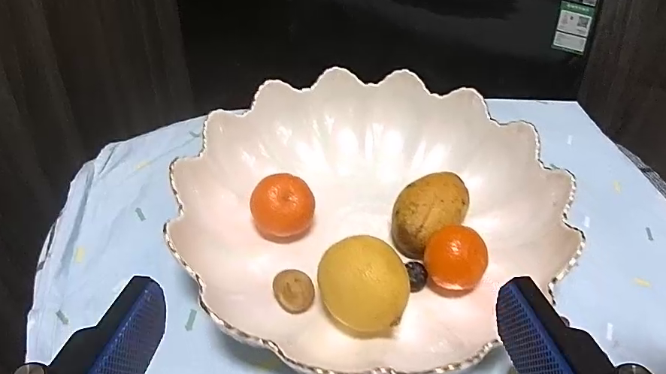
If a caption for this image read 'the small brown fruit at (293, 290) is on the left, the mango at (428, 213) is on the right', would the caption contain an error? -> No.
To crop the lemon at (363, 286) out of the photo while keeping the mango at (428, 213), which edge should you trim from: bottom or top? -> Bottom.
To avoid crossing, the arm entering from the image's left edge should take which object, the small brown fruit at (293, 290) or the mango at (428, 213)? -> The small brown fruit.
